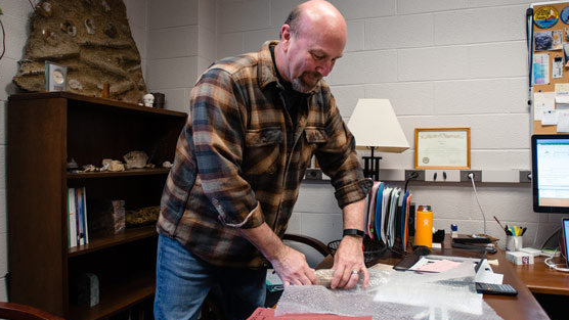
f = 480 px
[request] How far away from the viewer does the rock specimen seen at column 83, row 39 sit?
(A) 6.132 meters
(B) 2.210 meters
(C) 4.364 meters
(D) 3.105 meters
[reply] (B) 2.210 meters
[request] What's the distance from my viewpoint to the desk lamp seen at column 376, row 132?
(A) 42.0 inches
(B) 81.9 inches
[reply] (B) 81.9 inches
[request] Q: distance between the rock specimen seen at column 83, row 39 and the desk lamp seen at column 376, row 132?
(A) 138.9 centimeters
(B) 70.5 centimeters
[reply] (A) 138.9 centimeters
